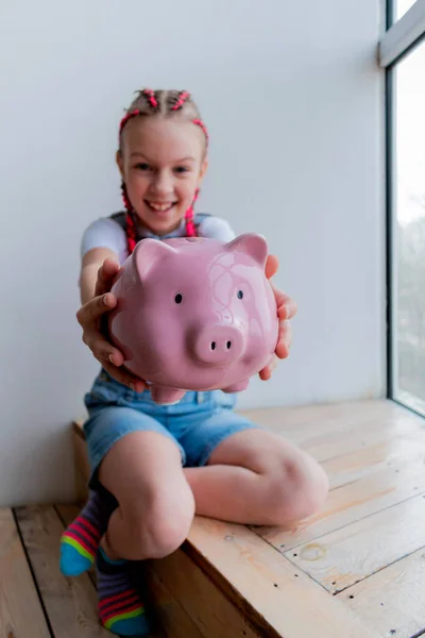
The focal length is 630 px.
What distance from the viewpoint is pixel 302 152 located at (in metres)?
1.44

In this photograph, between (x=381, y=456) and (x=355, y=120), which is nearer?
(x=381, y=456)

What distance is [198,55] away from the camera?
1.33m

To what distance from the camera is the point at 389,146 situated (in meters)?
1.52

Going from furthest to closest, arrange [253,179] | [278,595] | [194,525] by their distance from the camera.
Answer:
[253,179] → [194,525] → [278,595]

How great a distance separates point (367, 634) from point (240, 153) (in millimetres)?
1013

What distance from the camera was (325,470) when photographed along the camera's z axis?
1084 mm

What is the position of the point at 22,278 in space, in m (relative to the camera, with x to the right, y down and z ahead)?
(-0.37, -0.08, 1.24)

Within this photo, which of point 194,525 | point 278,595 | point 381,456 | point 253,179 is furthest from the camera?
point 253,179

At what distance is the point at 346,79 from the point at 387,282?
19.2 inches

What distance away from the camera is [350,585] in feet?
2.41

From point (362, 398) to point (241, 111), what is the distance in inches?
29.0

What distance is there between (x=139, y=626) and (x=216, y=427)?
0.99ft

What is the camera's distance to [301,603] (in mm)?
694

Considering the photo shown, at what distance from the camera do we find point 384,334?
157 cm

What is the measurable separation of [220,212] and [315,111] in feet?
1.08

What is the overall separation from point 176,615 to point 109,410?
304mm

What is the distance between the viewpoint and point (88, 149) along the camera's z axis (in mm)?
1269

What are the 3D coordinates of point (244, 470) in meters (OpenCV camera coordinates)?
(0.05, 0.22, 0.91)

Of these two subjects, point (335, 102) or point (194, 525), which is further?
point (335, 102)

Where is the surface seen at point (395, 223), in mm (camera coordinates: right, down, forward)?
(446, -231, 1538)

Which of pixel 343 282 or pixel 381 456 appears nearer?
pixel 381 456

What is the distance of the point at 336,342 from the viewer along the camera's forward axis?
153 cm
